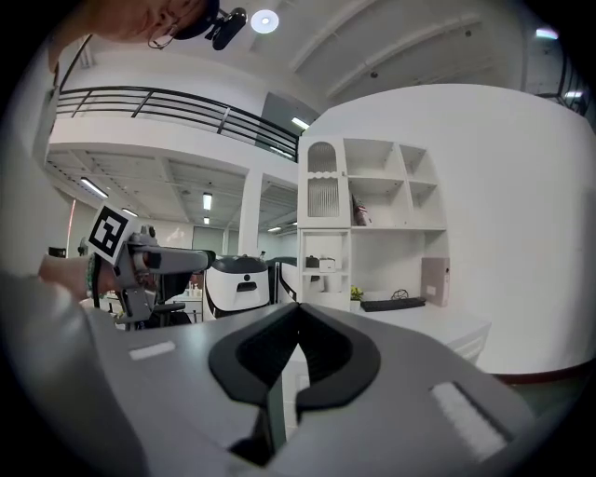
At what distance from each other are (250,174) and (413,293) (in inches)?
94.52

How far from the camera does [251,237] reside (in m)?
1.94

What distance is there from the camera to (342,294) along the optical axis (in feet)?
2.82

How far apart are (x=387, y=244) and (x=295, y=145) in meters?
2.73

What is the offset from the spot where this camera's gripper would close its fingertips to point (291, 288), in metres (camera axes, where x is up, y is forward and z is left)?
(-0.505, 1.334, 0.074)

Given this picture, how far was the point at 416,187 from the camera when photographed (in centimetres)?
80.1

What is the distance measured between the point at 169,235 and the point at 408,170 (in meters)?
6.30

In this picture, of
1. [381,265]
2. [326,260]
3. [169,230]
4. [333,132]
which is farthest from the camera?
[169,230]

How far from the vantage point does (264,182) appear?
8.054 ft

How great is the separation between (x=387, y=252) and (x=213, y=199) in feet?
12.99

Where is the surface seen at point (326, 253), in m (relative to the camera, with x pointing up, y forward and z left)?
(-0.244, 1.875, -0.364)

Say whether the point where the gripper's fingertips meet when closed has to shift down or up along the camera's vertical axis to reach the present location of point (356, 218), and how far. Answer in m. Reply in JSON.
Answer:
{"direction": "up", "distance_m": 0.167}

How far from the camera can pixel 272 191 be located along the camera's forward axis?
127.39 inches

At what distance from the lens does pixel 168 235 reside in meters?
3.91

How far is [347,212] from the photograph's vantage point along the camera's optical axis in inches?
29.88

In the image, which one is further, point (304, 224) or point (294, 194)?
point (294, 194)

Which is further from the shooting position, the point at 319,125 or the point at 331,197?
the point at 319,125

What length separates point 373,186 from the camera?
0.88 m

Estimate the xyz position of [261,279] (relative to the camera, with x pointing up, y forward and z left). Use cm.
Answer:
(-37.2, 115.9, 33.0)

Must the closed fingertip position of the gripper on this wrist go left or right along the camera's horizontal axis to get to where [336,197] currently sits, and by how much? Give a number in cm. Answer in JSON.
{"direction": "right", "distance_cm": 22.2}

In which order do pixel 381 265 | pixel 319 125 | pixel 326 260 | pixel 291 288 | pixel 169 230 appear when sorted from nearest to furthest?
pixel 326 260, pixel 381 265, pixel 291 288, pixel 319 125, pixel 169 230

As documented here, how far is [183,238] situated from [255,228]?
4202 mm

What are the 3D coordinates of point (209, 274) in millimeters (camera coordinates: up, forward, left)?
(-314, 1011, 737)

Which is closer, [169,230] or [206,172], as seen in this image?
[206,172]

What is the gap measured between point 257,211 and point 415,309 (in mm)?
2089

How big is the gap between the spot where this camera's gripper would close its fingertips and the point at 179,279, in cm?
16.3

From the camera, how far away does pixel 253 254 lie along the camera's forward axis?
6.325 ft
